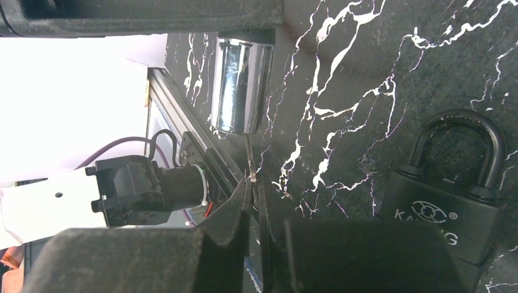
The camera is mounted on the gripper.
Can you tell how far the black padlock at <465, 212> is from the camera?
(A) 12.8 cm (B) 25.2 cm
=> (A) 12.8 cm
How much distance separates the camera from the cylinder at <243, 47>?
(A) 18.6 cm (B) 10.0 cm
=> (B) 10.0 cm
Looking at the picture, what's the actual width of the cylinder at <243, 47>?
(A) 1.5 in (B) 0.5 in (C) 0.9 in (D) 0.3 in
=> (C) 0.9 in
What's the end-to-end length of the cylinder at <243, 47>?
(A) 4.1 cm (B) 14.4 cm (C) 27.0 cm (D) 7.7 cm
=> (A) 4.1 cm
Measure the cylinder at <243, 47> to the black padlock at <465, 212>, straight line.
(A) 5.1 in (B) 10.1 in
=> (A) 5.1 in
